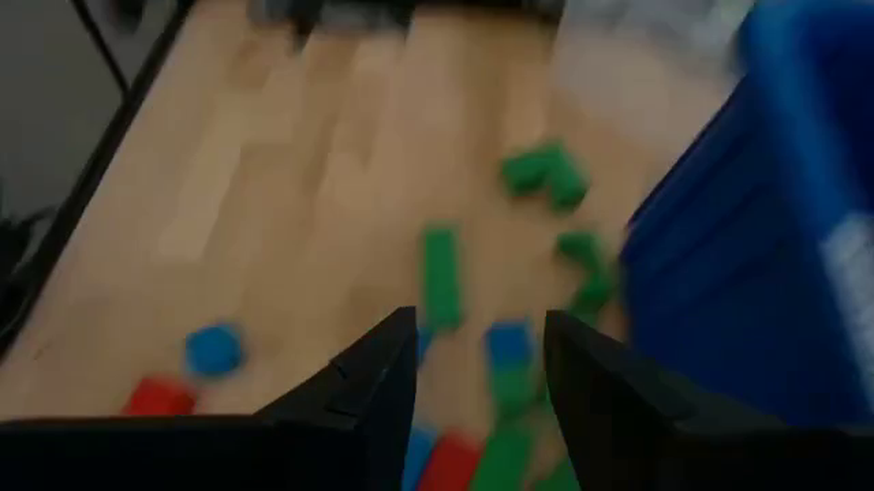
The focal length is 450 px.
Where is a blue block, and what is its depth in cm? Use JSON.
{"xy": [213, 348], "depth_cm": 31.4}
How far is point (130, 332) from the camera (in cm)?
34.5
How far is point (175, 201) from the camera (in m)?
0.40
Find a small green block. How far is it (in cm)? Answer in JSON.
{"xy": [501, 468], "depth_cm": 30.2}
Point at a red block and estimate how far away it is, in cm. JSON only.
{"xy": [161, 397], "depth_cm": 29.8}
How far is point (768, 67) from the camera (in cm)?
19.6
